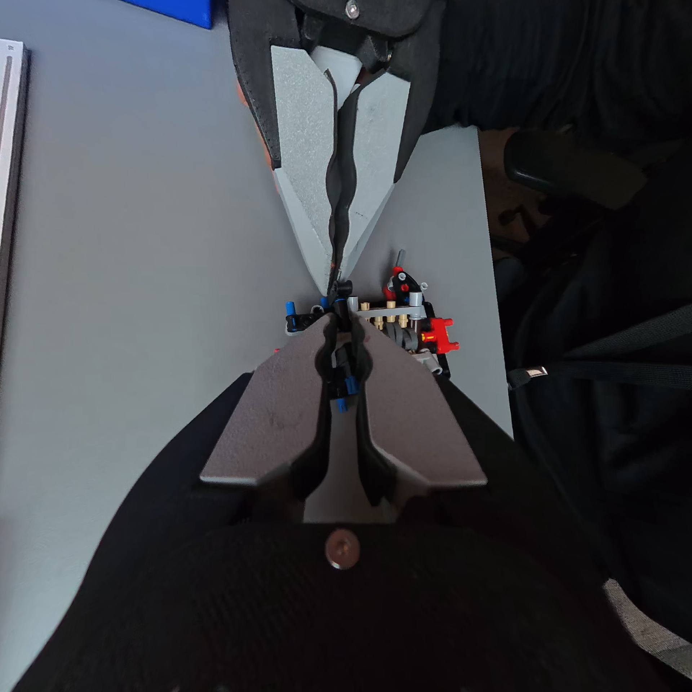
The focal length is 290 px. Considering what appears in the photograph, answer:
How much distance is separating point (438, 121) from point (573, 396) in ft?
0.878

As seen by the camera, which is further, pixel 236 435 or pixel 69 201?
pixel 69 201

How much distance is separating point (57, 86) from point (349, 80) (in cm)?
18.2

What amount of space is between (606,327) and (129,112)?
368mm

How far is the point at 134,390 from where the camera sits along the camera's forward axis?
146 millimetres

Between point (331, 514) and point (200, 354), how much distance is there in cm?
11.3

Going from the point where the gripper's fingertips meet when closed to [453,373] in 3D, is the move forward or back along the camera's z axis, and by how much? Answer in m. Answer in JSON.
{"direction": "forward", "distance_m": 0.054}

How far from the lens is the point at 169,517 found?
2.28 inches

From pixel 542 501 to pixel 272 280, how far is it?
0.552ft

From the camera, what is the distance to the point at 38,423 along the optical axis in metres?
0.131

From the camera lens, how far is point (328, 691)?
3.7 cm

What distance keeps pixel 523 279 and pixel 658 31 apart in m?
0.222

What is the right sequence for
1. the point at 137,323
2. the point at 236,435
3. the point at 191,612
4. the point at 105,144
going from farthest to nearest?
the point at 105,144
the point at 137,323
the point at 236,435
the point at 191,612

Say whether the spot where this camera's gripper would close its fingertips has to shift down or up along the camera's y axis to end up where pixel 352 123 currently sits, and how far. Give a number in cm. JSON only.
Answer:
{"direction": "up", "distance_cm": 8.4}

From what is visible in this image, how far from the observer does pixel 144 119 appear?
0.187 metres

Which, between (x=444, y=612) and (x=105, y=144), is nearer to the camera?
(x=444, y=612)

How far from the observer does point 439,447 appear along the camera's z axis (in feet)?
0.234

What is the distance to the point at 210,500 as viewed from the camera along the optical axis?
0.061m

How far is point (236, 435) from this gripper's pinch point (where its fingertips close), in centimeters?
9.1

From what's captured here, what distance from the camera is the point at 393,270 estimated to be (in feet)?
0.638

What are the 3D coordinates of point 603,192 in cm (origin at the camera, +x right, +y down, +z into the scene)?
(31.6, -18.9, 35.6)

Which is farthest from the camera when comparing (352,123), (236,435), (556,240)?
(556,240)

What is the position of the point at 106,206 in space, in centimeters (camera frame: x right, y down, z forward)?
(-13.6, -7.9, 16.5)

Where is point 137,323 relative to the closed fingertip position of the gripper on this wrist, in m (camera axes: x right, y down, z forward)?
(-0.110, 0.003, 0.002)

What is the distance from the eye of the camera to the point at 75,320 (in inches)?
5.74

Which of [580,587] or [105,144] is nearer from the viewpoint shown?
[580,587]

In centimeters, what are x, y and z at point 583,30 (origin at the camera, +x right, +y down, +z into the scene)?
(18.5, -24.5, 22.6)
